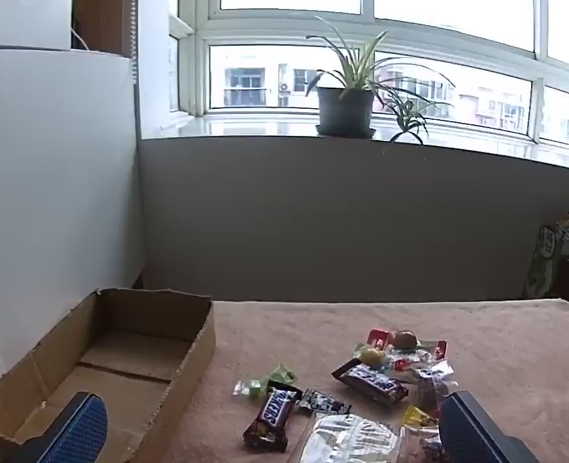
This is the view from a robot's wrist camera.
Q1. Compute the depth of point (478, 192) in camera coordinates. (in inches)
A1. about 38.0 in

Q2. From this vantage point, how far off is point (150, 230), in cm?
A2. about 97.0 cm

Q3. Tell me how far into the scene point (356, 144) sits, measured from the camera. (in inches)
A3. about 36.2 in

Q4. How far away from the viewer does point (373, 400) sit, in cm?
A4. about 38.2 cm

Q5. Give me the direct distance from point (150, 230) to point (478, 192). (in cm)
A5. about 86.4 cm

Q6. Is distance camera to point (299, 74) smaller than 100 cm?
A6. no

